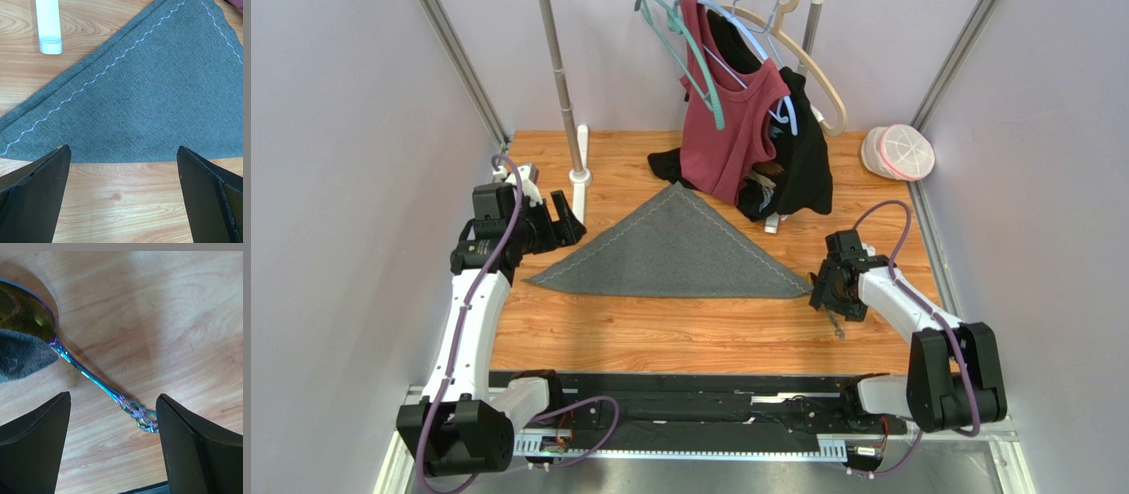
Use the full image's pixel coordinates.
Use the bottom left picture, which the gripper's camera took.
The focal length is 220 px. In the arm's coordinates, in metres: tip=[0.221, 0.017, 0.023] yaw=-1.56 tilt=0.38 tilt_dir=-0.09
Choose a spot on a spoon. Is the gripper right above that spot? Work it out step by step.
Spoon: at (92, 377)
Going straight down, the gripper lands at: (111, 389)
Error right in the picture ≈ -0.013 m
Error up in the picture ≈ 0.011 m
Picture right, in the arm's axes = (cos(yaw), sin(yaw)) = (cos(-1.56), sin(-1.56)) = (0.011, -1.000)
Picture up, in the arm's axes = (-sin(yaw), cos(yaw)) = (1.000, 0.011)
Move = error right * picture right + error up * picture up = -0.013 * (0.011, -1.000) + 0.011 * (1.000, 0.011) = (0.011, 0.013) m
New position = tip + move = (0.221, 0.017) + (0.011, 0.013) = (0.232, 0.030) m
Length of the move = sqrt(0.011^2 + 0.013^2) = 0.017 m
Lined up (within 0.02 m)? 0.017 < 0.02, so yes
